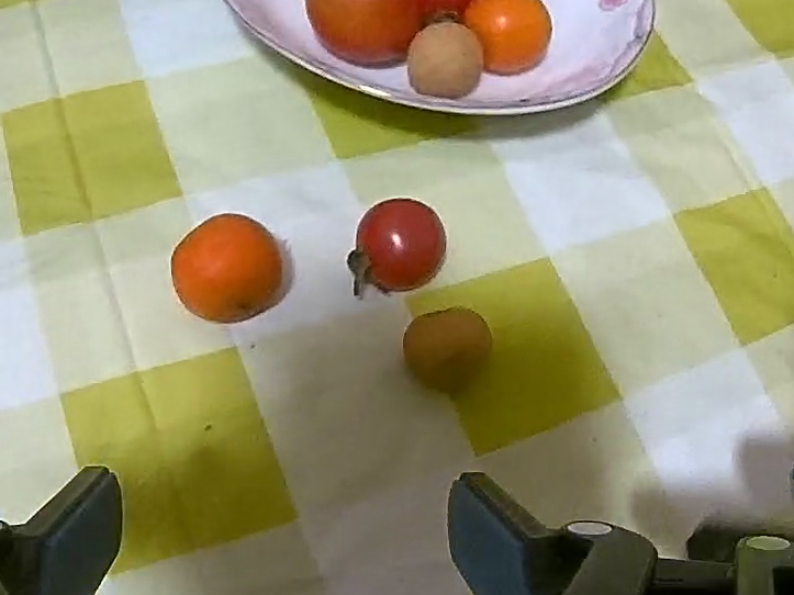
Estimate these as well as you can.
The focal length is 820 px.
Question: With scissors working down from the picture's top, which of the orange fruit at 227,268 or the red tomato at 361,6 do they reach first?
Answer: the red tomato

Question: To move the view from the red tomato at 361,6 over to the orange fruit at 227,268, should the camera pan left or right?
Answer: left

